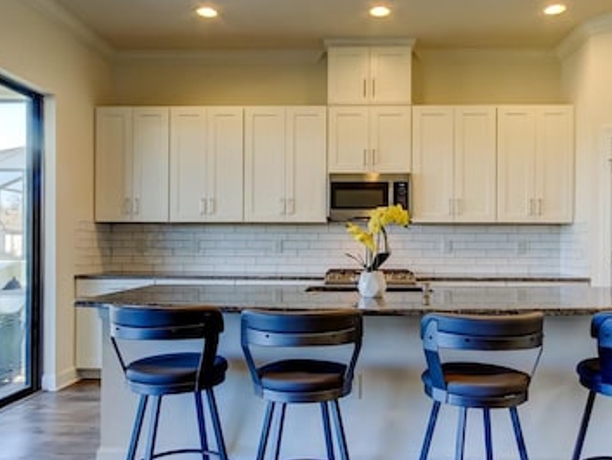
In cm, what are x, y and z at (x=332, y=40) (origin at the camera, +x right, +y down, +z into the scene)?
(25, -173, 483)

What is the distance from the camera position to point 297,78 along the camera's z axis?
17.4ft

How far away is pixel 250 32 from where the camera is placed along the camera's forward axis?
15.5 feet

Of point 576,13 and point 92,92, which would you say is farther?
point 92,92

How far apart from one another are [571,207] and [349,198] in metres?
2.01

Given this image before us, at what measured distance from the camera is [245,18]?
14.5 ft

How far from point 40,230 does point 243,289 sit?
227 centimetres

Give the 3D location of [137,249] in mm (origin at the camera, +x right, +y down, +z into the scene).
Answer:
(-1651, 188, 5365)

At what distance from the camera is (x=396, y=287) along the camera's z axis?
12.8 ft

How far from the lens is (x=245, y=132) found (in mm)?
4989

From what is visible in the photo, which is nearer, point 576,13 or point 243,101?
point 576,13

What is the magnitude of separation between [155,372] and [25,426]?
5.81 ft

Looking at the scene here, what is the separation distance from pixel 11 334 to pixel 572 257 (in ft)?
15.5

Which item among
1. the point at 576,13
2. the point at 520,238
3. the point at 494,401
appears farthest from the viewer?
the point at 520,238

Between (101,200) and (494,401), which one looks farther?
(101,200)

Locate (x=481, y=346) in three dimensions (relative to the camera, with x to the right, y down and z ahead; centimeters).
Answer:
(69, 46, 205)

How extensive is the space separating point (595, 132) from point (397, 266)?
6.90 ft

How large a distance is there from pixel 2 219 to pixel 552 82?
4941 mm

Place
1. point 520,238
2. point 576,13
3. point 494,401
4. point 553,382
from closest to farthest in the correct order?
1. point 494,401
2. point 553,382
3. point 576,13
4. point 520,238

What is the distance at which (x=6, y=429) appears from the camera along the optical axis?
3.48 meters

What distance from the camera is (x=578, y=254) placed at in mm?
4622

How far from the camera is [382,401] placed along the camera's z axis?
2.70 m

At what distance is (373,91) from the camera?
4842mm
